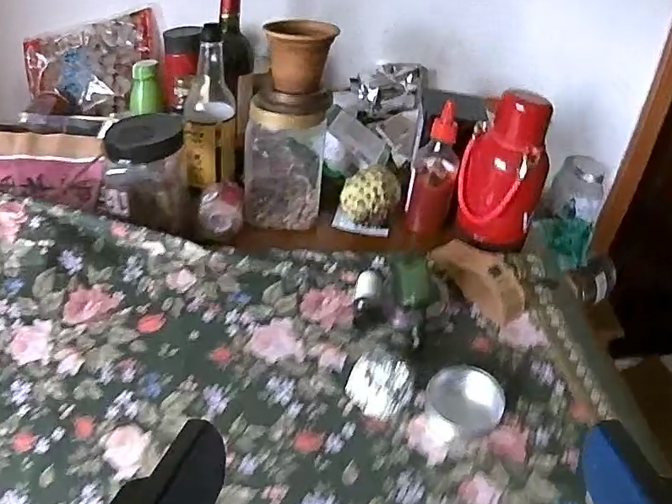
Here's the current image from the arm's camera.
distance from camera to the dark floral cloth (m): 0.407
farthest of the crumpled silvery wad and the brown box: brown box
the crumpled silvery wad measured width (m): 0.056
the round metal tin breadth (m): 0.074
the red thermos camera range (m): 0.592
